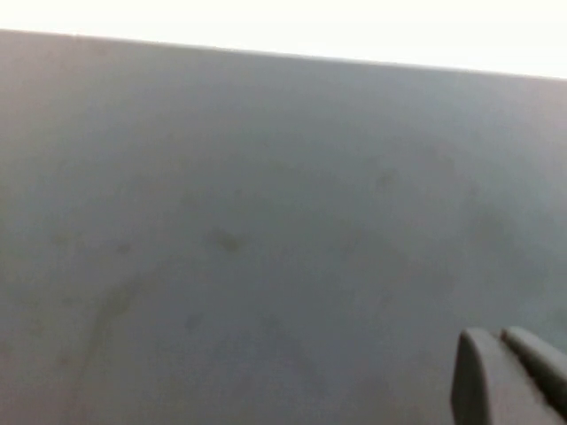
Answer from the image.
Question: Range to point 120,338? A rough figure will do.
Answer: Somewhere near 0.28 metres.

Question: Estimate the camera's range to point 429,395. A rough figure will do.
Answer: 0.28 metres.

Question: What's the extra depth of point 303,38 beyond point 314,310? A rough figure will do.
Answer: Around 0.25 metres deeper.

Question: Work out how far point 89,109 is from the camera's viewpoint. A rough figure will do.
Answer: About 0.43 metres.

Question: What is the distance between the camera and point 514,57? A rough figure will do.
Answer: I'd say 0.60 metres.

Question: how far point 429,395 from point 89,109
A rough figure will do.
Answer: 0.33 metres or so.

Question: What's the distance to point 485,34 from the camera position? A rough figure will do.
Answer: Its depth is about 0.58 metres.

